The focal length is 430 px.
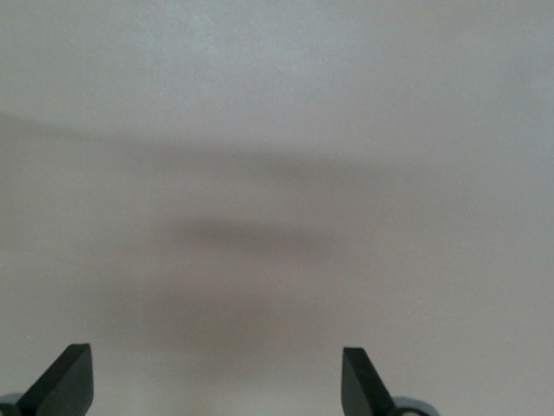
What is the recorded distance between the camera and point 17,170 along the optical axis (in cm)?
50.8

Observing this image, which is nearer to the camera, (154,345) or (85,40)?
(85,40)

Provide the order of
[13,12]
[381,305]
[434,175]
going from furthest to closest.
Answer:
[381,305] → [434,175] → [13,12]

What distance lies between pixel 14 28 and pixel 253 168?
322 mm

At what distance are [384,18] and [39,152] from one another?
44.5 centimetres

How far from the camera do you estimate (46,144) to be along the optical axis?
19.82 inches

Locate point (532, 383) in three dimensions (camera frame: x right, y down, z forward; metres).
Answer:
(0.381, 0.262, 0.660)

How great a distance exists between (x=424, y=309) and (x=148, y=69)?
0.485m

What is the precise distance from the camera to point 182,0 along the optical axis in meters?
0.473

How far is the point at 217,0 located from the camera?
0.477m

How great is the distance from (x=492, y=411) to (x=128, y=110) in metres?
0.683

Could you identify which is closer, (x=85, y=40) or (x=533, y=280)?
(x=85, y=40)

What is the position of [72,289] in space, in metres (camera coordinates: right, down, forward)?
(-0.277, 0.111, 0.558)

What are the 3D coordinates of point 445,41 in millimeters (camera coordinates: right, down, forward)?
(199, -197, 512)

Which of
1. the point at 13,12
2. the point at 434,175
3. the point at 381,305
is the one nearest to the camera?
the point at 13,12

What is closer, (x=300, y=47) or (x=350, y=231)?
(x=300, y=47)

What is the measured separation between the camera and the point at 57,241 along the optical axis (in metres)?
0.538

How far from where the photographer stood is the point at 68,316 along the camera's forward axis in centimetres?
56.8

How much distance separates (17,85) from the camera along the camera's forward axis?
0.482 metres

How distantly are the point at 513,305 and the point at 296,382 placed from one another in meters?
0.326

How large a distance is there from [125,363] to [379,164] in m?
0.446

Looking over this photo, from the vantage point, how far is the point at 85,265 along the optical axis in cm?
55.0

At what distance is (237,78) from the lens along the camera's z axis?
1.647ft
